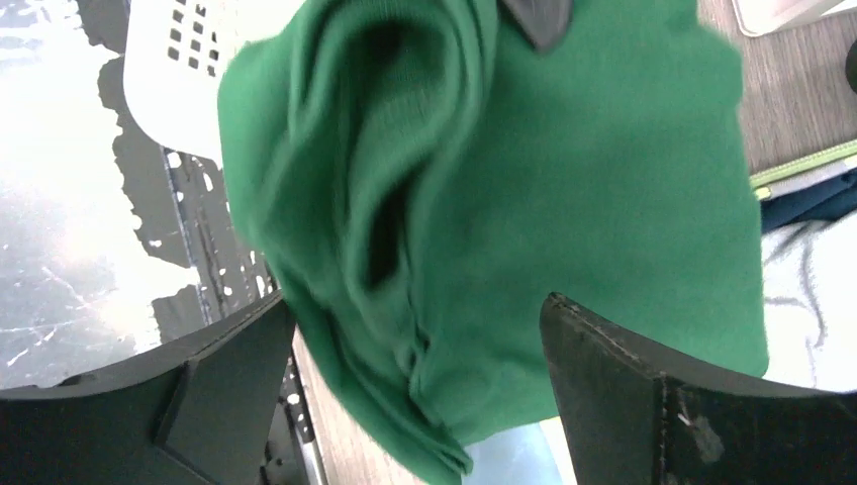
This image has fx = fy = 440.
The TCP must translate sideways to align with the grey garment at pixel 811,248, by 22.0 centimetres to the right.
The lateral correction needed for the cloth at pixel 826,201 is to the right.
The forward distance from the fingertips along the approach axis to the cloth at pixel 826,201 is 9.1 centimetres.
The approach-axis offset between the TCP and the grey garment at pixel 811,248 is 7.2 centimetres.
